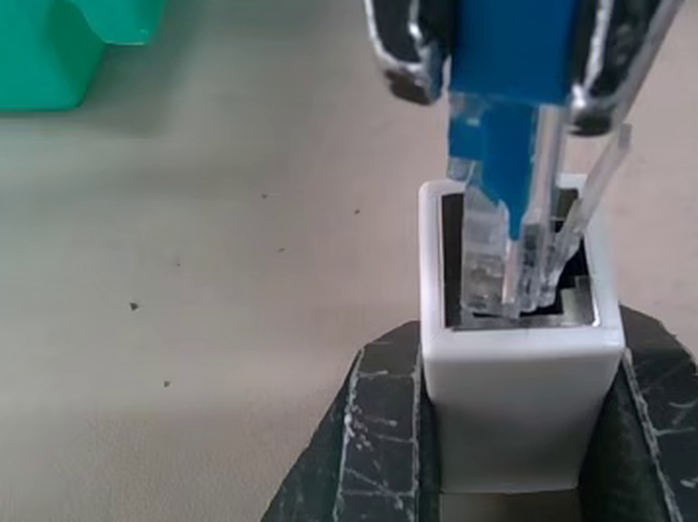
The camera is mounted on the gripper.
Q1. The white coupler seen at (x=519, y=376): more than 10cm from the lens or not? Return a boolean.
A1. false

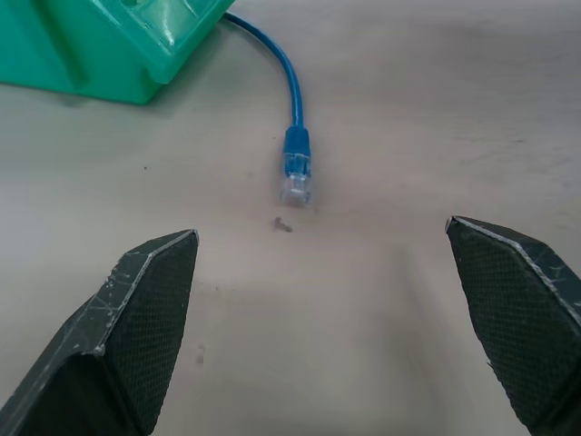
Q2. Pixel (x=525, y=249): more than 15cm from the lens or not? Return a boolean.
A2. false

